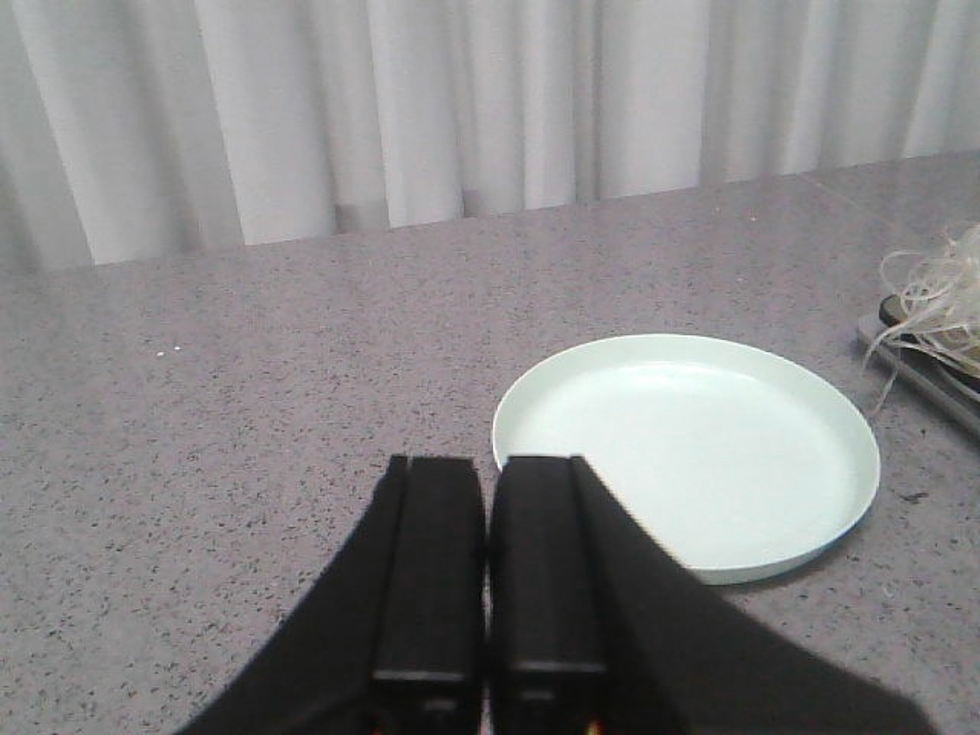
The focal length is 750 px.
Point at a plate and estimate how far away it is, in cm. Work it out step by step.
Pixel: (732, 452)
Edge pixels: (547, 359), (849, 528)
Size in the image = √((849 − 547)² + (528 − 359)²) = 346 px
Physical size ≈ 18.0 cm
Distance from the camera = focal length × physical size / size in the image = 750 × 18.0 / 346 = 39.0 cm
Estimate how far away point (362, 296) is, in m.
0.577
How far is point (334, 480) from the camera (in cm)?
39.0
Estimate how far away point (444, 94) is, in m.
0.664
